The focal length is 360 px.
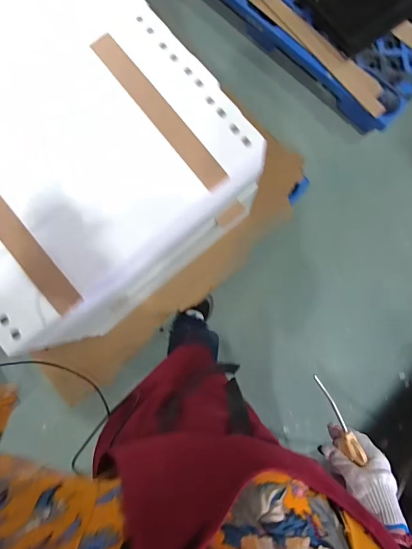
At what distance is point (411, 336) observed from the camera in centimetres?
120.6

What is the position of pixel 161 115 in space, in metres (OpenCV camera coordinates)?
(-0.079, -0.293, 0.662)

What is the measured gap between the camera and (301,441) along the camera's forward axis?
1.18 meters

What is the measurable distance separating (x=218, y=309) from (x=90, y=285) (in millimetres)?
637

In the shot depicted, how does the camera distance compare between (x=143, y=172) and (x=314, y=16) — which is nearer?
(x=143, y=172)

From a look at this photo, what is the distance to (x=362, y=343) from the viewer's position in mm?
1225

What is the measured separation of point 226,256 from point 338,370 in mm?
553

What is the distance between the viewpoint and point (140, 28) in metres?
0.68

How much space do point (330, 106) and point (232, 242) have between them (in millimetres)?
688

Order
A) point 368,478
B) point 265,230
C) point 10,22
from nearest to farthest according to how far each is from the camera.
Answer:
point 368,478 < point 10,22 < point 265,230

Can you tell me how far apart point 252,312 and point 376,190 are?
644 millimetres

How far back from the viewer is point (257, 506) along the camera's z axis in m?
0.22

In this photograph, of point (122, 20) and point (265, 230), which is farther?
point (265, 230)

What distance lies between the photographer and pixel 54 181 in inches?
25.77

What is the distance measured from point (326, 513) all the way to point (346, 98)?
1359mm

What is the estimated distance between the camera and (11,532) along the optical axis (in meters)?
0.20

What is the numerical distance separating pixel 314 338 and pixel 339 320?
10.9 cm

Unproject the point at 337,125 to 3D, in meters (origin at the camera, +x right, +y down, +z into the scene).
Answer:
(0.502, -0.569, 1.314)

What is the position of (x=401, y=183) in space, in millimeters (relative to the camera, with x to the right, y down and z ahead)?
(695, -324, 1217)

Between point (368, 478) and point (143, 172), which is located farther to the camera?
point (143, 172)

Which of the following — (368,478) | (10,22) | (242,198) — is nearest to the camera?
(368,478)

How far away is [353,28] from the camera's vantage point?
3.800 feet

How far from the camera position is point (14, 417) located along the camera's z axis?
119.8 centimetres
